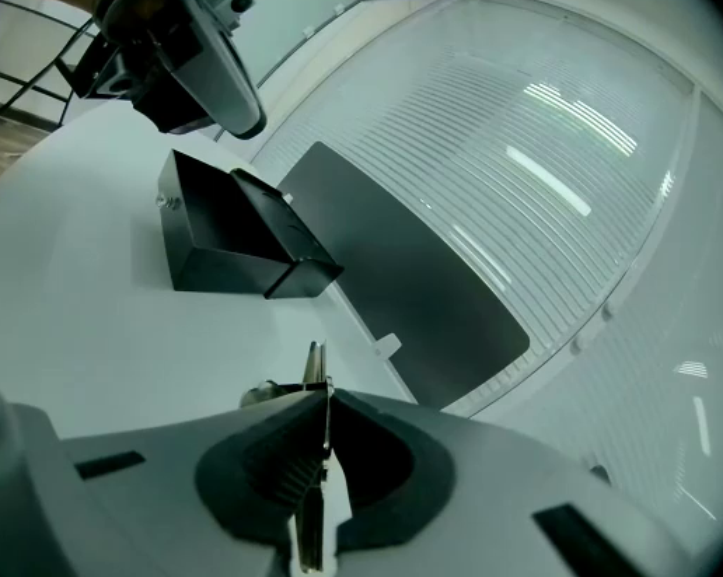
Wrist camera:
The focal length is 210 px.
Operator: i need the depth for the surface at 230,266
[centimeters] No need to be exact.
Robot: That's 19 cm.
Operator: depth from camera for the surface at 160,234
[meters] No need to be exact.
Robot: I'd estimate 0.18 m.
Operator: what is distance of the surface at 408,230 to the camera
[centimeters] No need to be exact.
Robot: That's 45 cm.
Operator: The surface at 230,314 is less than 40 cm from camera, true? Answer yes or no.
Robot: Yes
